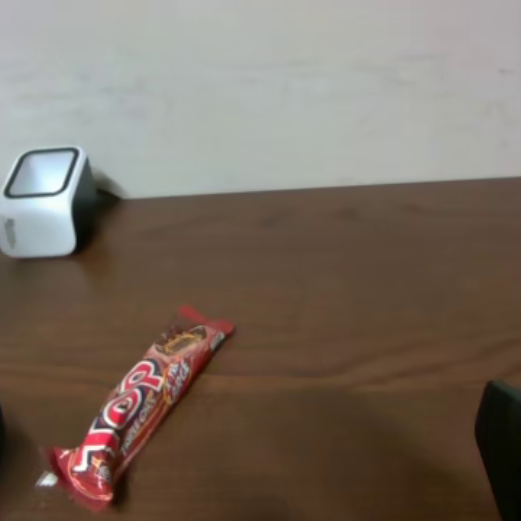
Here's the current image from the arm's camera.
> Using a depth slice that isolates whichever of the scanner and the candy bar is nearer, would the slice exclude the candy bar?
No
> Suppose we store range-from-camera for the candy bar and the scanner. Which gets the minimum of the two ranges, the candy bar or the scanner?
The candy bar
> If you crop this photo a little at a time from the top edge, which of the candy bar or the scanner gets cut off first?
The scanner
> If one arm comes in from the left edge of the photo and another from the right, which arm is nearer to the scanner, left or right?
Left
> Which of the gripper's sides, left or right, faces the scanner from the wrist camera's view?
Left
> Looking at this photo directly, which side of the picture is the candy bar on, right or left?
Left
